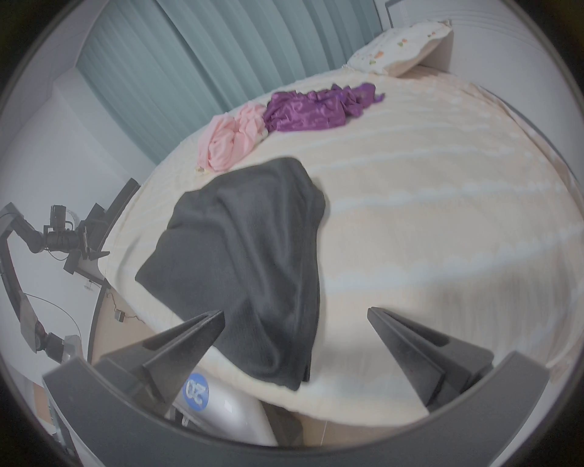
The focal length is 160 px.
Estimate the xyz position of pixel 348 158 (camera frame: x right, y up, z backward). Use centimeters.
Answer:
(7.9, 10.4, -19.8)

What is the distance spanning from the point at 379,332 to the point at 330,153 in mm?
229

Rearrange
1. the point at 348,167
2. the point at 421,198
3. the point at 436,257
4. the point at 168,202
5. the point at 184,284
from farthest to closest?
the point at 168,202 → the point at 348,167 → the point at 184,284 → the point at 421,198 → the point at 436,257

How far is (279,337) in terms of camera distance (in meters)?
0.10

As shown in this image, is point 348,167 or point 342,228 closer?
point 342,228

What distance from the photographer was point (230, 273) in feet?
0.47

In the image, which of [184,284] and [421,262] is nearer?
[421,262]

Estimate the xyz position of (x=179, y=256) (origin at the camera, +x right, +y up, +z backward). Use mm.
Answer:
(-151, -31, -185)

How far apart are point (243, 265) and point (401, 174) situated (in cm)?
19.3

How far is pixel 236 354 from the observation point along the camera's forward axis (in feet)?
0.34

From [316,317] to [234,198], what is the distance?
14.6cm

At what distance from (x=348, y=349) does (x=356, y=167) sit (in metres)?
0.19

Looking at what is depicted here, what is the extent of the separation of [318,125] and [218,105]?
1.68 metres

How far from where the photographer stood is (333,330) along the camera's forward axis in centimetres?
10.4

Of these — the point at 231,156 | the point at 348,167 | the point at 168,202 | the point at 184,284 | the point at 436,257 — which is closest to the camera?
the point at 436,257

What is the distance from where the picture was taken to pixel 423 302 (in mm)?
88

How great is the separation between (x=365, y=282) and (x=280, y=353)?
0.272 ft

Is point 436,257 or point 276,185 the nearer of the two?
point 436,257

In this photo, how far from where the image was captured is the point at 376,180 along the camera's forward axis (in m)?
0.16

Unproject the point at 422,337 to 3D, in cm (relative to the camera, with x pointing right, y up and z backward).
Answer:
(5.7, -4.5, -4.9)

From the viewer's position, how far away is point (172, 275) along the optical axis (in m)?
0.18

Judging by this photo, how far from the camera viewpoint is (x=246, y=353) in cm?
10.3

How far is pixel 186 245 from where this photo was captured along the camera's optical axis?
190 mm
